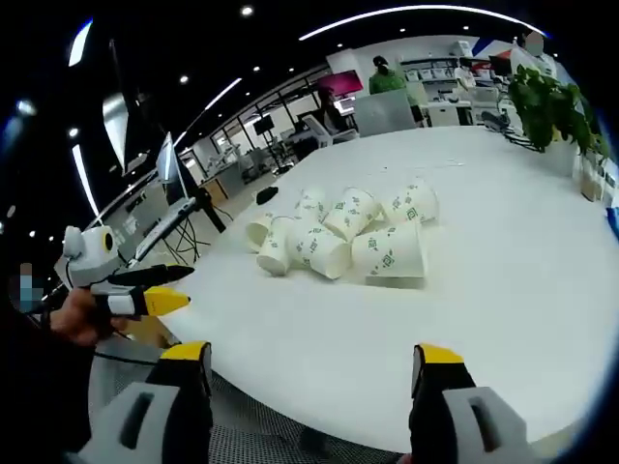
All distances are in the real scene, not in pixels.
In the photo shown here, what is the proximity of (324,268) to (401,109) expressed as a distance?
1474 mm

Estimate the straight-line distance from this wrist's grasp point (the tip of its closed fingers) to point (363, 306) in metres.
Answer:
0.118

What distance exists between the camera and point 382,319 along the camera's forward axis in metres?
0.207

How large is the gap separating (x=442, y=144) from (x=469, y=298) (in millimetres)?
633

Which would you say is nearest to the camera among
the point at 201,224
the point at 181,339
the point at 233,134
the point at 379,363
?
the point at 379,363

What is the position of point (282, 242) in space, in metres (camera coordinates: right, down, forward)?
(-0.044, -0.005, 0.319)

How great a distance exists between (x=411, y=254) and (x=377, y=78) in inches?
91.52

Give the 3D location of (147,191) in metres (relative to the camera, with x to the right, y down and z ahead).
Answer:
(-4.632, -1.524, 4.237)

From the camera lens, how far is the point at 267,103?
4.211m

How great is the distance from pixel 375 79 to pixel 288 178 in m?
1.847

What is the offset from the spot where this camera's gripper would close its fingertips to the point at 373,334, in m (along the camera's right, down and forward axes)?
(0.056, 0.041, 0.070)

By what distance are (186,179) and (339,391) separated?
2.625 feet

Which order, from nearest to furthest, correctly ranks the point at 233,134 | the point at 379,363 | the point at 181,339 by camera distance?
the point at 379,363
the point at 181,339
the point at 233,134

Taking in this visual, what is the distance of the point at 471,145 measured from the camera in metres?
0.467

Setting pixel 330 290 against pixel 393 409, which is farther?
pixel 330 290

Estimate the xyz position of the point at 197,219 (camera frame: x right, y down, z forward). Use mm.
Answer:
(-2810, -637, 4472)

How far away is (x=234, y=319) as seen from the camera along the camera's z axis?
29.9 cm

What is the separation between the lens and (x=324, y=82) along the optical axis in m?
2.130

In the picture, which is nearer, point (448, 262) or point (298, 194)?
point (448, 262)

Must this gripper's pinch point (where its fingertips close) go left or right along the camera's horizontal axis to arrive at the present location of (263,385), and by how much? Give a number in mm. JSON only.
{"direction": "left", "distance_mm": 66}

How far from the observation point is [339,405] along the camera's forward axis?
14.8cm

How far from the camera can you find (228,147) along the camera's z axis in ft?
15.542

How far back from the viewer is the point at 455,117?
164.4 centimetres

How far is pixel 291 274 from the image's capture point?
13.12 inches

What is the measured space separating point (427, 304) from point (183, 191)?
66.4cm

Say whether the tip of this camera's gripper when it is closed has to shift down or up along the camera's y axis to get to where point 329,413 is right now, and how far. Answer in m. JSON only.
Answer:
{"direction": "down", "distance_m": 0.105}

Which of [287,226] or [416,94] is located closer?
[287,226]
